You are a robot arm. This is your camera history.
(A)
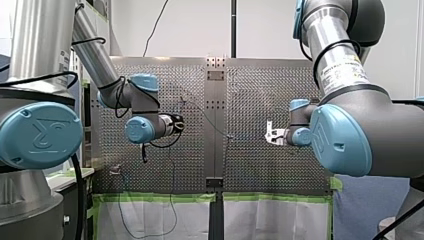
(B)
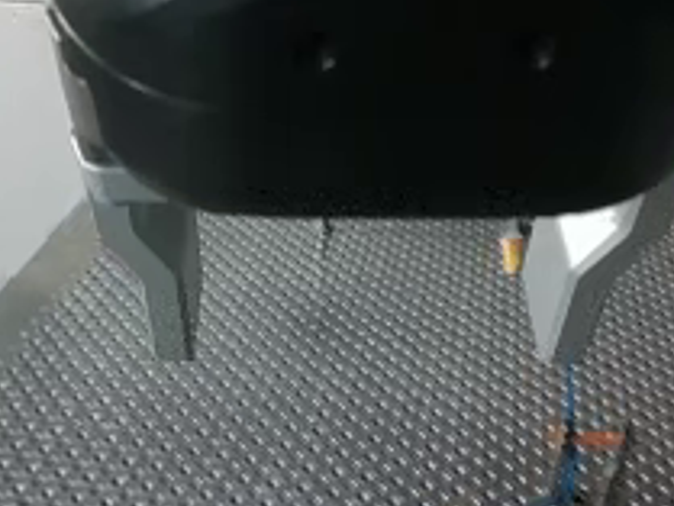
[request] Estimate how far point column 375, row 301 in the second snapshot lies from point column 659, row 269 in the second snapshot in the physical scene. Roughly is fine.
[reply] About 27 cm.
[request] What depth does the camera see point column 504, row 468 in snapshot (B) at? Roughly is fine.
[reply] About 66 cm.
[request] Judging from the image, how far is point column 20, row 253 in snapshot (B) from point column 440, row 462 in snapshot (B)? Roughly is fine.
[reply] About 133 cm.
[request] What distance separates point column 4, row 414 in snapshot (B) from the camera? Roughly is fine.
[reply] About 69 cm.
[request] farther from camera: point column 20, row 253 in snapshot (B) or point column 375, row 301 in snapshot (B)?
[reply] Point column 20, row 253 in snapshot (B).
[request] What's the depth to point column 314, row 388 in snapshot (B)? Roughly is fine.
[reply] About 73 cm.
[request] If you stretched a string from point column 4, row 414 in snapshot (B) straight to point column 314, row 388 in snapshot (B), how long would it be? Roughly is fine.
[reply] About 23 cm.
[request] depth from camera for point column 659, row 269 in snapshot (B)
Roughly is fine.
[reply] About 92 cm.
